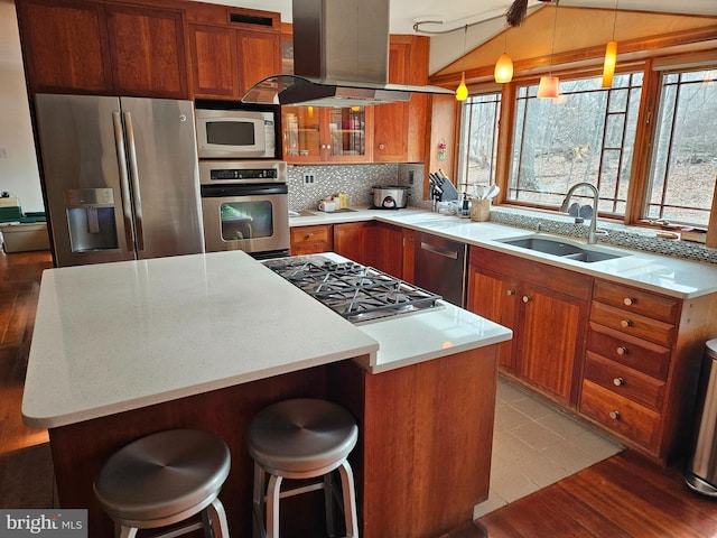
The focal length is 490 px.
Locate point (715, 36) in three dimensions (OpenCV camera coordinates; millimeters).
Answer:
(1750, -1140, 2404)

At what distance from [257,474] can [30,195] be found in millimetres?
8312

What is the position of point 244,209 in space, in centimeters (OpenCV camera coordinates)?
(-84, -44, 363)

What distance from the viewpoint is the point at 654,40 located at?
2648mm

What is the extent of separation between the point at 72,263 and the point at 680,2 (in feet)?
12.4

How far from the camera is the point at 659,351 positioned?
2.26 metres

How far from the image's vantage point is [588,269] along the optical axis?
251cm

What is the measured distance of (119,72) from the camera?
3.12 metres

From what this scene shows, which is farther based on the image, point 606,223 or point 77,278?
point 606,223

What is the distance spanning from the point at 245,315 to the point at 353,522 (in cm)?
75

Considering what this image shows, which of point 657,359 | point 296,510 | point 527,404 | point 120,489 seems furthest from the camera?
point 527,404

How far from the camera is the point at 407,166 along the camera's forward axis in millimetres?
4785

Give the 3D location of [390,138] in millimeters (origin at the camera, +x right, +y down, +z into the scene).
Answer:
(283, -1157, 4348)

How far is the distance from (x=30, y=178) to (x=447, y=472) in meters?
8.58

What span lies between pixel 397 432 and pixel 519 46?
2.96 m

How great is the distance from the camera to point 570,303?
2.66 meters

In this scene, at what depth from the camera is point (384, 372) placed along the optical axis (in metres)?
1.56

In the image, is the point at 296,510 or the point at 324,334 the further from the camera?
the point at 296,510

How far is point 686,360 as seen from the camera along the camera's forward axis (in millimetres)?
2248

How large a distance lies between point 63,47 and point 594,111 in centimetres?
341

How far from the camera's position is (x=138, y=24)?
3.11 metres

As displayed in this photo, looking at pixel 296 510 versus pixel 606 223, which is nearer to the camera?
pixel 296 510

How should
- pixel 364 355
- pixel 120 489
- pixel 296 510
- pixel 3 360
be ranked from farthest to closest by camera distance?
pixel 3 360
pixel 296 510
pixel 364 355
pixel 120 489
